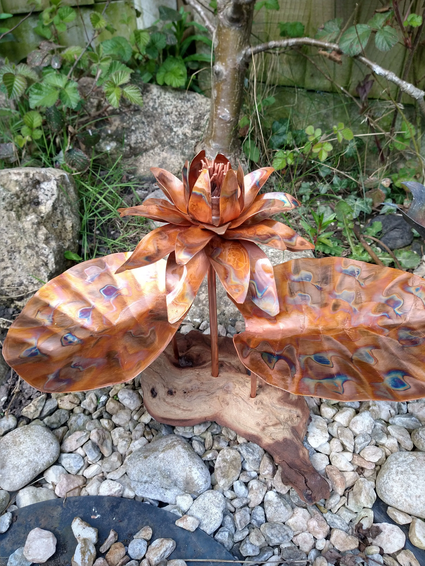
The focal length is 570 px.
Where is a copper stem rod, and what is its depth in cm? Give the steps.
Position in the image: (212, 320)
Endpoints: (211, 265), (215, 376)
Size in pixels = √((215 − 211)² + (376 − 265)²) = 111 px
Real size ≈ 12.5 cm
Distance = focal length × real size / size in pixels = 570 × 12.5 / 111 = 64.2 cm
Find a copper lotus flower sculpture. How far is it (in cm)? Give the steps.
Position in the image: (215, 232)
Endpoints: (122, 215), (312, 246)
Size in pixels = √((312 − 122)² + (246 − 215)²) = 193 px
Real size ≈ 19.1 cm
Distance = focal length × real size / size in pixels = 570 × 19.1 / 193 = 56.4 cm
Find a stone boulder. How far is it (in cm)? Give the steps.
Position in the image: (157, 129)
Endpoints: (100, 150), (208, 106)
Size in pixels = √((208 − 100)² + (150 − 106)²) = 117 px
Real size ≈ 22.7 cm
Distance = focal length × real size / size in pixels = 570 × 22.7 / 117 = 110.6 cm
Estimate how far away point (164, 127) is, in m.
1.10
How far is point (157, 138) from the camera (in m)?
1.10
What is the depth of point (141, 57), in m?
1.11
